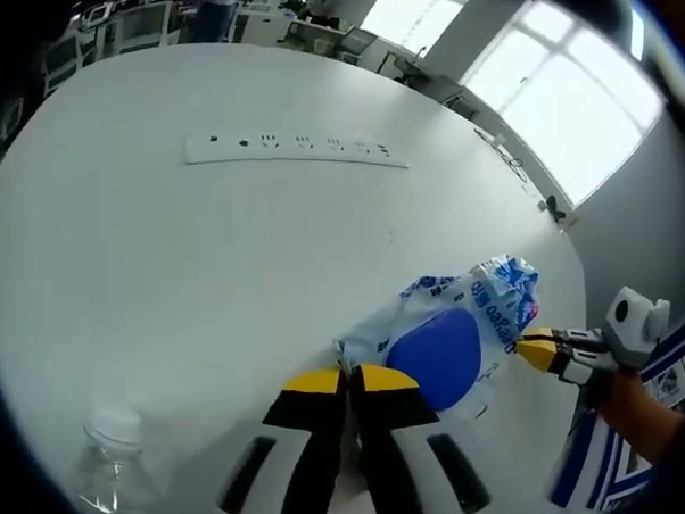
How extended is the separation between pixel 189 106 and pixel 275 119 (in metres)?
0.121

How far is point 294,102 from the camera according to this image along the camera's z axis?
0.984 feet

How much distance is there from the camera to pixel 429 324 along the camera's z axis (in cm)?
15.9

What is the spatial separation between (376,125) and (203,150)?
29.0 cm

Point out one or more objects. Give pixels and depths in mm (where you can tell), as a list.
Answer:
- clear bottle [115,462]
- power strip [294,150]: 236 mm
- white worktop [208,275]: 136 mm

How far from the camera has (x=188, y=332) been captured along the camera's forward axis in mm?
113

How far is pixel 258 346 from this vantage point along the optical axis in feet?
0.420

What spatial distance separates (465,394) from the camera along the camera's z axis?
0.474 feet

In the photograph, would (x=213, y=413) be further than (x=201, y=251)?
No

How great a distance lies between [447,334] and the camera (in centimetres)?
16.1

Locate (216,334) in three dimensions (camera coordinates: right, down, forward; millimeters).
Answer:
(-74, 45, 121)

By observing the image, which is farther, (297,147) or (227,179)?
(297,147)

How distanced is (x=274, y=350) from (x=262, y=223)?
0.094 m

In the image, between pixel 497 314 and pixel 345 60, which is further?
pixel 345 60

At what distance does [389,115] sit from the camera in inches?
17.04

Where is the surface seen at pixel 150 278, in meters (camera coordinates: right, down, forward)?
(-0.122, 0.013, 0.116)

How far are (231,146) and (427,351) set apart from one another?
9.82 inches

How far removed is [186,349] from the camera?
107mm
